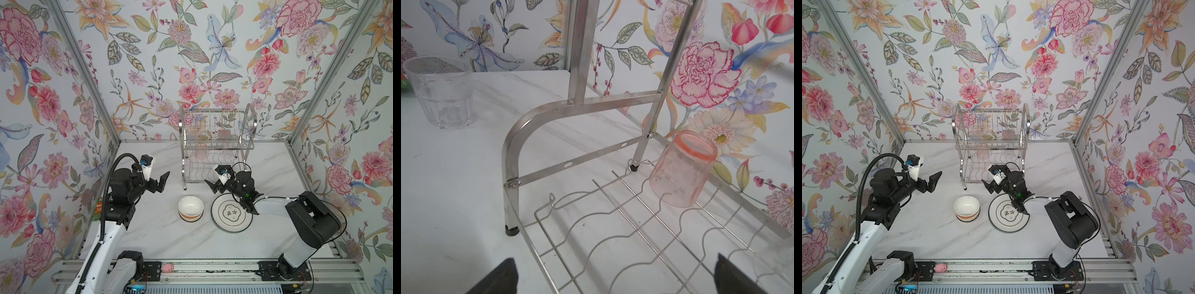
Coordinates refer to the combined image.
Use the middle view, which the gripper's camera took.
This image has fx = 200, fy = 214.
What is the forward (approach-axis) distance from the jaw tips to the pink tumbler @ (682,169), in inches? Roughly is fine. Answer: 6 inches.
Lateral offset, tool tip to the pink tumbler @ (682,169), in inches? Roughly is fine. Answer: Right 3 inches.
